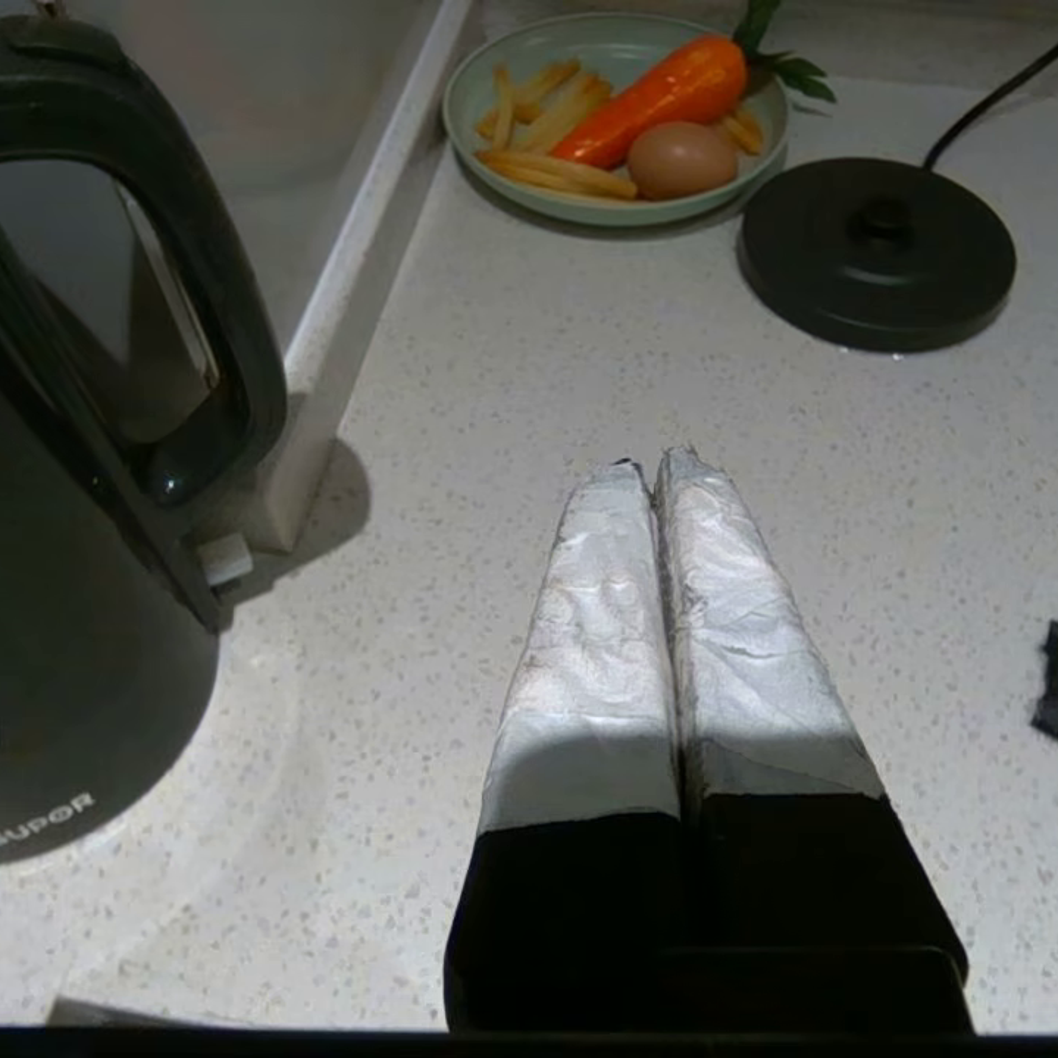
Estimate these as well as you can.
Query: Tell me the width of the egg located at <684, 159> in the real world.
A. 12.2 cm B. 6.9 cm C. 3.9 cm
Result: C
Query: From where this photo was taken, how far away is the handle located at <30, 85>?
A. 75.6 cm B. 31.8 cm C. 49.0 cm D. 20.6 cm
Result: D
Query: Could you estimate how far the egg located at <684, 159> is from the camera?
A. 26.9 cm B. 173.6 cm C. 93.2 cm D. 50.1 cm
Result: D
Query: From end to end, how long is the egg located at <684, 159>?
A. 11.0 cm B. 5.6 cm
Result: B
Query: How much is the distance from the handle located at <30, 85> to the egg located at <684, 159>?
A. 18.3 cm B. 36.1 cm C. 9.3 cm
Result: B
